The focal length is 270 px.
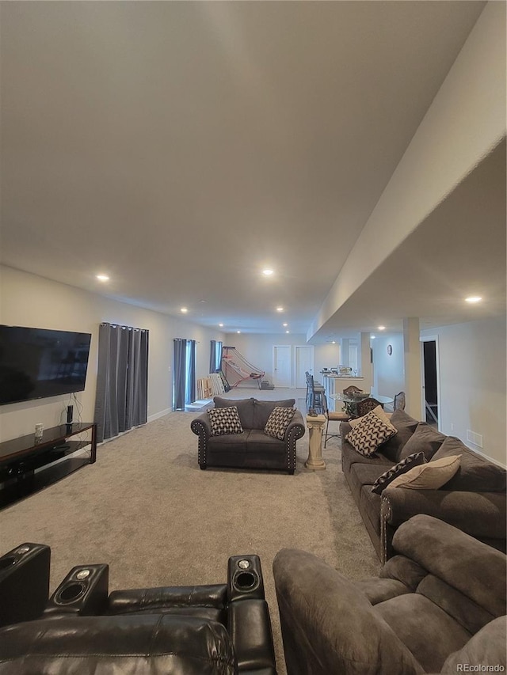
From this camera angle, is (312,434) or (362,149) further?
(312,434)

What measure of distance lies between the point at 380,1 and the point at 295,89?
0.32 meters

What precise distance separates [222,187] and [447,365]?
522 centimetres

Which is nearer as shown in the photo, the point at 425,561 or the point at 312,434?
the point at 425,561

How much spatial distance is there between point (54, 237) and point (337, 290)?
287 centimetres

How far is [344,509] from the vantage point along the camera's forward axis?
2.62 meters

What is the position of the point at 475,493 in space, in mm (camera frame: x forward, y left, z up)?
(1479, -1226, -861)

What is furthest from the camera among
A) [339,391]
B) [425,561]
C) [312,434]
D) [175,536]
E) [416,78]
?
[339,391]

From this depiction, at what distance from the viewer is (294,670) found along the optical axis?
1012 mm

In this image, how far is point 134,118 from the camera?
3.59 ft

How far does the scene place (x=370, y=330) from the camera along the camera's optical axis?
19.7 feet

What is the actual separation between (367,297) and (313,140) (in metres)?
1.64

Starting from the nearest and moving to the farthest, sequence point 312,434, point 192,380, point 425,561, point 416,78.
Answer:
point 416,78 → point 425,561 → point 312,434 → point 192,380

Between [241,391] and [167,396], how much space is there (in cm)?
459

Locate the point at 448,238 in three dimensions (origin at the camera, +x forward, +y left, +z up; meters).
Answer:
(1.26, -0.92, 0.47)

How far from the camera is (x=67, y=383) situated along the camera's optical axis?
3680mm

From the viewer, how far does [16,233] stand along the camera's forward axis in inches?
86.1

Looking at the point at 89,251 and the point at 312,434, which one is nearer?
the point at 89,251

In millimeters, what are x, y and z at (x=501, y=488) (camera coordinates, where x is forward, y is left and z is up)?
(1384, -1281, -781)

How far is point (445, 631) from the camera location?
983 millimetres

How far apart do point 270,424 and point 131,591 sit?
2.57 m

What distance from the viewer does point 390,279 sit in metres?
1.94

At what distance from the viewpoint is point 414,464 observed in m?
1.90
